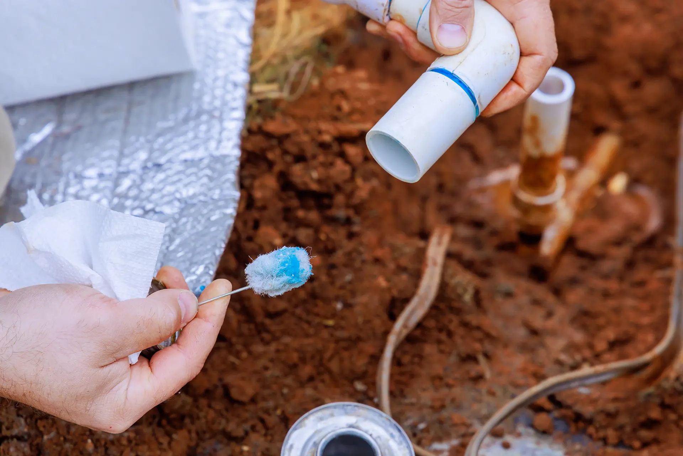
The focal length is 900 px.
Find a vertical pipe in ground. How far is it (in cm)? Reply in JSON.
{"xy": [542, 153], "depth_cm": 79.1}
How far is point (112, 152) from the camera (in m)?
0.707
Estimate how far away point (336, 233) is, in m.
0.762
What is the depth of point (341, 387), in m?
0.684
